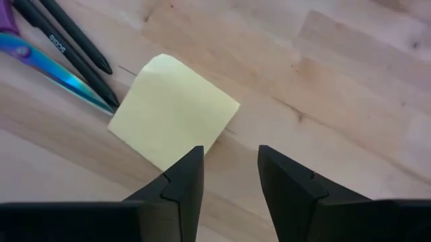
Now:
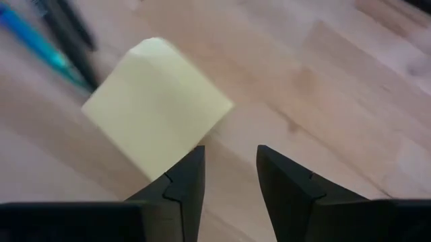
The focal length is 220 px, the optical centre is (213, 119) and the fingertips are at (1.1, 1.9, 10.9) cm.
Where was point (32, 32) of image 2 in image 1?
[57, 67]
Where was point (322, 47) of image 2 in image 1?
[320, 36]
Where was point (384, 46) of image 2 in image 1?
[382, 25]
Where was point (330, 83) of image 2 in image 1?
[332, 69]
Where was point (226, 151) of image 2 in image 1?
[238, 146]
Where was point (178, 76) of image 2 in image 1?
[188, 86]
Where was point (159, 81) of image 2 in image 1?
[172, 92]
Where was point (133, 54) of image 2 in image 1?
[146, 72]
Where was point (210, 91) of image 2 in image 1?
[218, 94]
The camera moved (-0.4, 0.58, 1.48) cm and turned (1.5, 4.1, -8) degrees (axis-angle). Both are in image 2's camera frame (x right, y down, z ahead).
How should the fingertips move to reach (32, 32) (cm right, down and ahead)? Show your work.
Same point in image 1: (57, 67)
Lens distortion: small
Without the rotation = (57, 67) rotated by (-1.5, -4.1, 8) degrees = (42, 47)
Parallax in y = 47 - 32 = 15 px
Pixels from centre = 47 - 119 = -72 px
Depth = (focal length × move down - pixels from centre × move ahead) / parallax = (220 × 0.58 - (-72) × 1.48) / 15 = (127.6 - (-106.56)) / 15 = 234.16 / 15 = 15.6 cm
Right of the camera ≈ -13.0 cm
Down from the camera ≈ -6.3 cm
Offset = (right, down, depth) - fingertips = (-13.0, -6.3, 15.6) - (1.1, 1.9, 10.9) = (-14.1, -8.2, 4.7) cm
Between the fingers? no
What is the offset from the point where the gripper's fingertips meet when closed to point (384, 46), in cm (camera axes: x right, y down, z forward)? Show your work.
Same point in image 1: (382, 25)
Lens distortion: small
Without the rotation = (382, 25) rotated by (-1.5, -4.1, 8) degrees = (367, 58)
Parallax in x = 367 - 384 = -17 px
Pixels from centre = 367 - 213 = 154 px
Depth = (focal length × move right - pixels from centre × move ahead) / parallax = (220 × (-0.4) - 154 × 1.48) / (-17) = (-88 - 227.92) / (-17) = -315.92 / (-17) = 18.6 cm
Right of the camera ≈ 14.6 cm
Down from the camera ≈ -6.3 cm
Offset = (right, down, depth) - fingertips = (14.6, -6.3, 18.6) - (1.1, 1.9, 10.9) = (13.5, -8.2, 7.7) cm
Between the fingers? no
